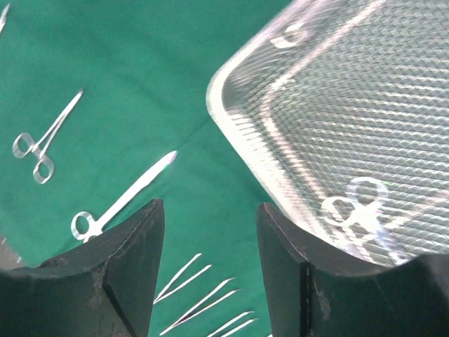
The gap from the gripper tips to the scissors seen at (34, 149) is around 30 centimetres.
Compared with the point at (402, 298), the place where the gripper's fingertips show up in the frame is higher.
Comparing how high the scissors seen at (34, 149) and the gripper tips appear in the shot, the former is higher.
